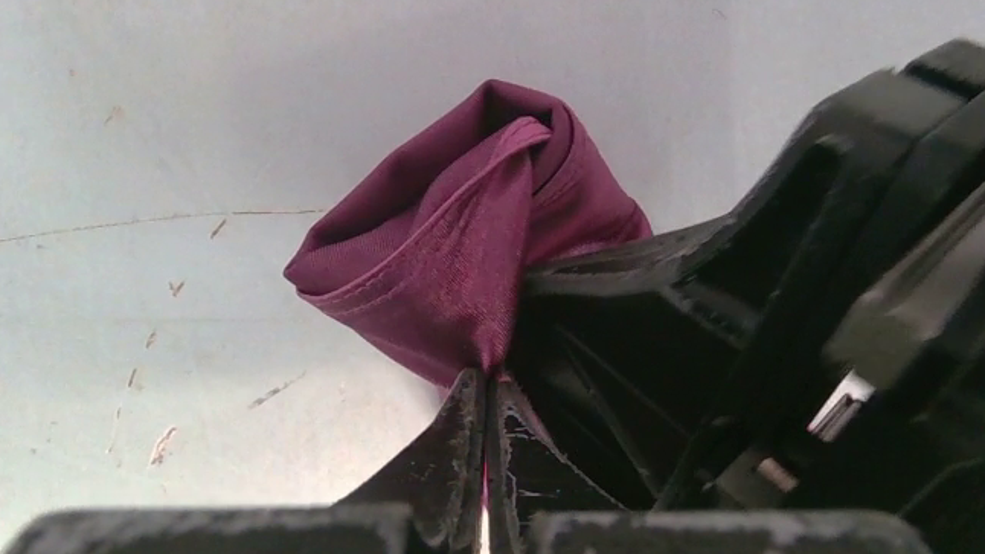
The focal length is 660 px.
Project the fingertip-to-cloth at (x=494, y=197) vector onto the approach axis: how long is it?
The cloth is 3.1cm ahead.
